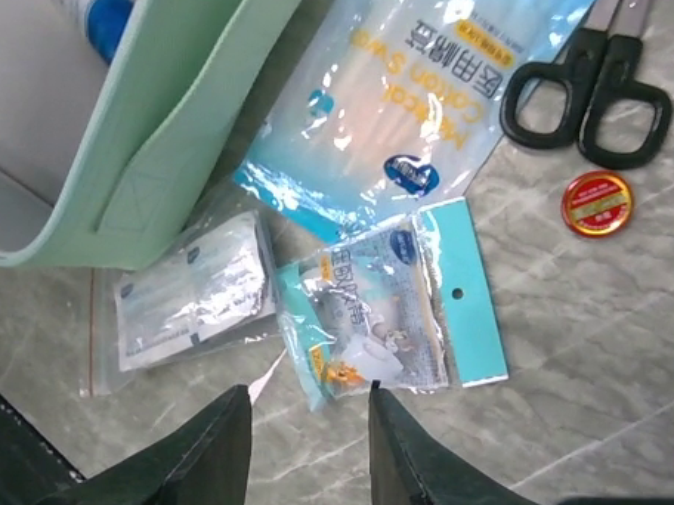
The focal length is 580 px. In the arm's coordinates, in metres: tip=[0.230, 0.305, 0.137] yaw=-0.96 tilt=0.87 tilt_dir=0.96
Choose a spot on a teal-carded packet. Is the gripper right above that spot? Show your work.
Teal-carded packet: at (395, 312)
Going straight down, the gripper lands at: (414, 356)
Offset right in the image ≈ -0.008 m
Offset up in the image ≈ 0.019 m
Image right, in the arm's axes = (cos(yaw), sin(yaw)) = (cos(-0.96), sin(-0.96)) = (0.574, -0.819)
Image up, in the arm's axes = (-sin(yaw), cos(yaw)) = (0.819, 0.574)
Move = offset right × image right + offset up × image up = -0.008 × (0.574, -0.819) + 0.019 × (0.819, 0.574) = (0.011, 0.017) m
Target = tip + move = (0.230, 0.305) + (0.011, 0.017) = (0.241, 0.322) m
Length of the move = √(0.011² + 0.017²) = 0.02025 m
Lined up (within 0.02 m)? 0.02025 ≥ 0.02, so no
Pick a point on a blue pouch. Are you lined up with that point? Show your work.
Blue pouch: at (421, 96)
Going straight down, the gripper lands at: (414, 356)
Offset right in the image ≈ 0.002 m
Offset up in the image ≈ 0.108 m
Image right, in the arm's axes = (cos(yaw), sin(yaw)) = (cos(-0.96), sin(-0.96)) = (0.574, -0.819)
Image up, in the arm's axes = (-sin(yaw), cos(yaw)) = (0.819, 0.574)
Move = offset right × image right + offset up × image up = 0.002 × (0.574, -0.819) + 0.108 × (0.819, 0.574) = (0.090, 0.060) m
Target = tip + move = (0.230, 0.305) + (0.090, 0.060) = (0.320, 0.365) m
Length of the move = √(0.090² + 0.060²) = 0.108 m
Lined up (within 0.02 m)? 0.108 ≥ 0.02, so no
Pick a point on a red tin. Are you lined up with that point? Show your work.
Red tin: at (596, 204)
Going straight down, the gripper lands at: (414, 356)
Offset right in the image ≈ 0.070 m
Offset up in the image ≈ 0.061 m
Image right, in the arm's axes = (cos(yaw), sin(yaw)) = (cos(-0.96), sin(-0.96)) = (0.574, -0.819)
Image up, in the arm's axes = (-sin(yaw), cos(yaw)) = (0.819, 0.574)
Move = offset right × image right + offset up × image up = 0.070 × (0.574, -0.819) + 0.061 × (0.819, 0.574) = (0.090, -0.022) m
Target = tip + move = (0.230, 0.305) + (0.090, -0.022) = (0.320, 0.283) m
Length of the move = √(0.090² + (-0.022)²) = 0.093 m
Lined up (within 0.02 m)? 0.093 ≥ 0.02, so no
